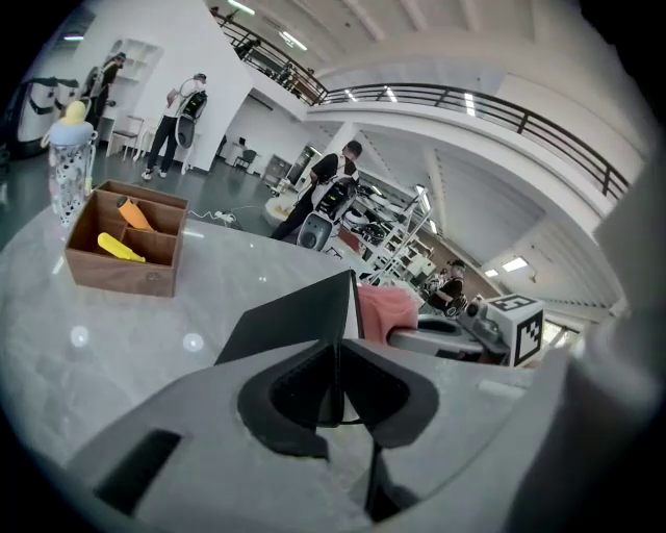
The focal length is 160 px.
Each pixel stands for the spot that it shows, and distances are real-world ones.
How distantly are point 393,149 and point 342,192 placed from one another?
101.37 inches

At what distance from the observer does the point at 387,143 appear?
2.779 metres

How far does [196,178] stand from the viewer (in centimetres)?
211.9

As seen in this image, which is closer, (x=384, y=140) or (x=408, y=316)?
(x=408, y=316)

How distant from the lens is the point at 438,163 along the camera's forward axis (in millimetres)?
2249

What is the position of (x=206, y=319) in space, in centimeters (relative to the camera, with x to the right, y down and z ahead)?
(-22.1, 10.0, 22.1)

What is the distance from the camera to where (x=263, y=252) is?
0.487 metres

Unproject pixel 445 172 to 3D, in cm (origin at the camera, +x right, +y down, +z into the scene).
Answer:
(206.5, -164.7, 230.5)

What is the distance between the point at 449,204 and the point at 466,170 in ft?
4.913

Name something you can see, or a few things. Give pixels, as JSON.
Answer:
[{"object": "patterned bottle", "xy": [68, 155]}, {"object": "wooden box", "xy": [128, 243]}, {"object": "dark cover", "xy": [296, 319]}]

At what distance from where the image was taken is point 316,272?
60.5 centimetres

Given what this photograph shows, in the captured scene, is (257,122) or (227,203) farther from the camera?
(257,122)

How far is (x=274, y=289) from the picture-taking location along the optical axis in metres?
0.390

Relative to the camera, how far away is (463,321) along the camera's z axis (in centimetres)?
16.6

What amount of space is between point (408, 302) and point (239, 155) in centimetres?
573.7

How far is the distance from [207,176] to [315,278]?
359.9 cm

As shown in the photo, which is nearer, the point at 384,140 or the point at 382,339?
the point at 382,339

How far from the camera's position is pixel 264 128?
3644 millimetres
